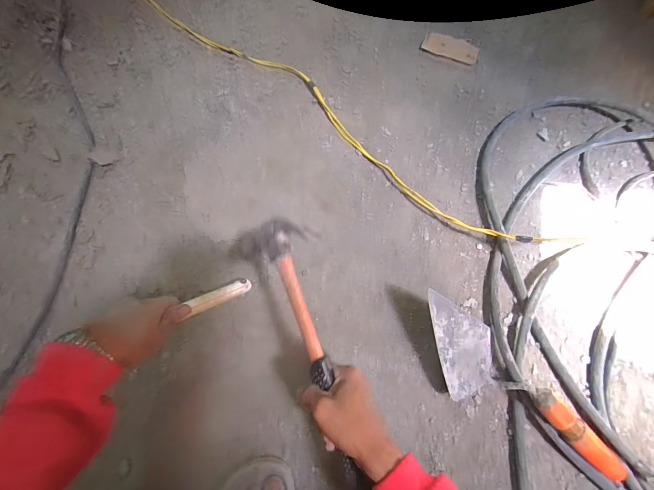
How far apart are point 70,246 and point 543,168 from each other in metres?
0.838

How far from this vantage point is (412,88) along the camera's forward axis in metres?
0.641

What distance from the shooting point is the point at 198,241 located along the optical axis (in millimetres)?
550

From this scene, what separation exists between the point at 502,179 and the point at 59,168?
2.702ft

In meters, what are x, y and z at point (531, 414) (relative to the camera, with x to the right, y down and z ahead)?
(0.283, 0.234, 0.440)

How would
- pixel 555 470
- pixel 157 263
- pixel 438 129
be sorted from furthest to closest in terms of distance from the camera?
1. pixel 438 129
2. pixel 157 263
3. pixel 555 470

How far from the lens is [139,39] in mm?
717

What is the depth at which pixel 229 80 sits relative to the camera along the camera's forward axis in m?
0.662

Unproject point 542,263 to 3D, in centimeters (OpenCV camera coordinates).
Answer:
(34.9, 3.1, 51.7)

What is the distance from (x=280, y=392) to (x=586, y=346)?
1.501ft

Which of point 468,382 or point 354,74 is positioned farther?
point 354,74

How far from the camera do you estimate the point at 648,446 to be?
440 millimetres

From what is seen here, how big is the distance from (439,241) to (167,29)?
754 mm

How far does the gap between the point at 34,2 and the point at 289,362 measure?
3.401ft

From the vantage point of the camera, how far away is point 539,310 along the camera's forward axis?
0.511 metres

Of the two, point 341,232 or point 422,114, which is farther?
point 422,114

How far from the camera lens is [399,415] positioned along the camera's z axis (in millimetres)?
456

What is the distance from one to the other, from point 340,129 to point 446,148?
202 millimetres

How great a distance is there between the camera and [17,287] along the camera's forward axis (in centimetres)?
54.0

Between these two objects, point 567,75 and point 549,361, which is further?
point 567,75

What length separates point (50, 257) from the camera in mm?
548

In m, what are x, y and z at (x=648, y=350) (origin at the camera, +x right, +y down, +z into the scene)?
(0.470, 0.154, 0.465)

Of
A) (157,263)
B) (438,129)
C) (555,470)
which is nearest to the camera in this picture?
(555,470)
